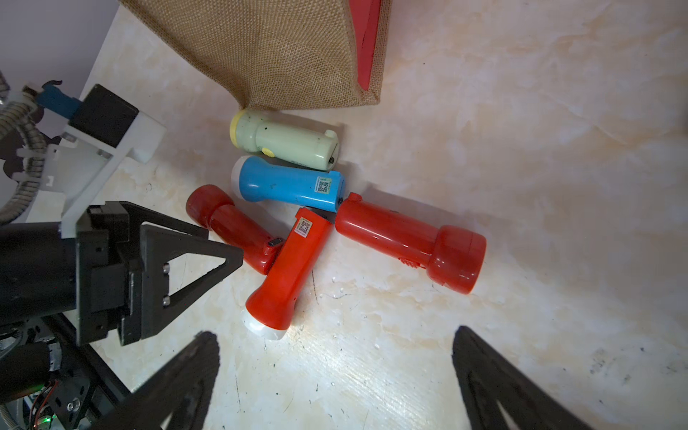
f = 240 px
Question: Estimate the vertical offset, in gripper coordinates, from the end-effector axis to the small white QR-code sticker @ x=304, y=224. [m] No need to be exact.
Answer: 0.03 m down

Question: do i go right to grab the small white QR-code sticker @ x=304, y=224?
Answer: Nope

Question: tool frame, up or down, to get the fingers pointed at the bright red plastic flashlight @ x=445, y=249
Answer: Down

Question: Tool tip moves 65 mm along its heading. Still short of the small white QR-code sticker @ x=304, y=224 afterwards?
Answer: Yep

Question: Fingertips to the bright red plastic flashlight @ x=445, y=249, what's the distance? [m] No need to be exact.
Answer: 0.12 m

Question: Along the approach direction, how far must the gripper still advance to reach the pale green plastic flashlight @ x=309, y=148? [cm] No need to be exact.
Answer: 18 cm

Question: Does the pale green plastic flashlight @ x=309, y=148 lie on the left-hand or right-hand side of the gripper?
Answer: Left

